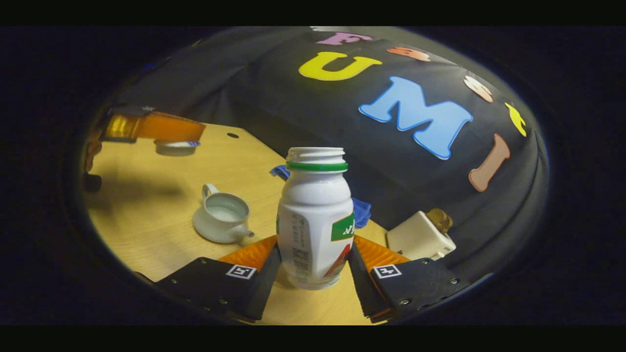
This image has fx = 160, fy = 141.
Operator: the depth at the point at (225,115)?
(a) 32.5 cm
(b) 141.2 cm
(c) 67.7 cm
Robot: (c) 67.7 cm
Operator: the depth at the point at (240,98)?
(a) 289.1 cm
(b) 105.0 cm
(c) 63.3 cm
(d) 174.2 cm
Robot: (c) 63.3 cm
Operator: the depth at the point at (302,255)?
(a) 7.0 cm
(b) 10.5 cm
(c) 15.7 cm
Robot: (b) 10.5 cm
Operator: the depth at the point at (252,294)?
(a) 3.6 cm
(b) 1.4 cm
(c) 5.7 cm
(d) 2.2 cm
Robot: (c) 5.7 cm
